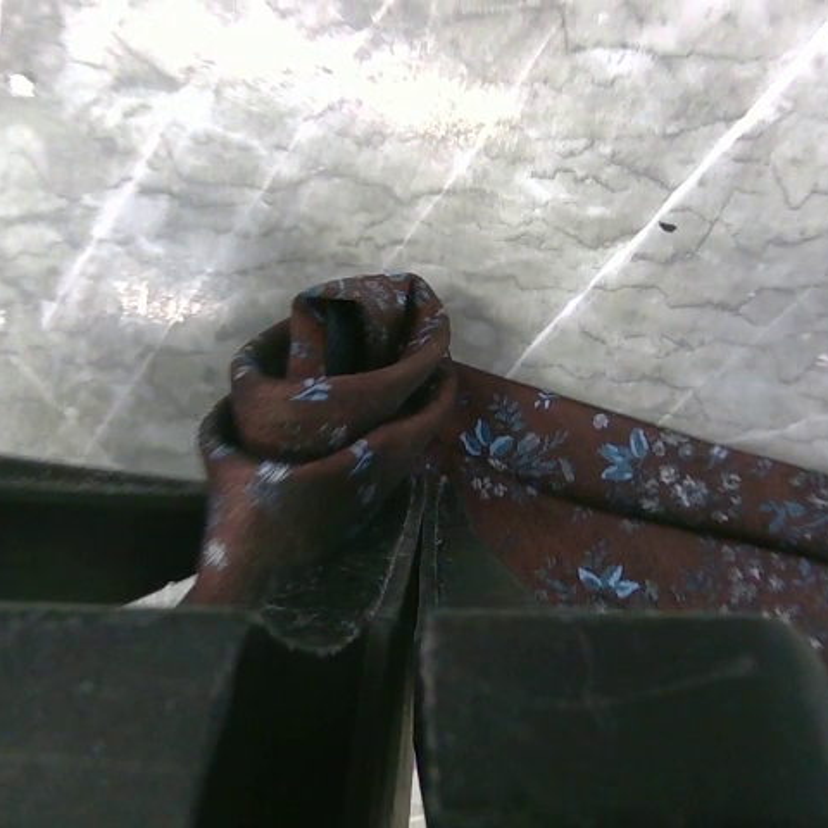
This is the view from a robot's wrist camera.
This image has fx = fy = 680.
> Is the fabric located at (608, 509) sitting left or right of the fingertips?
right
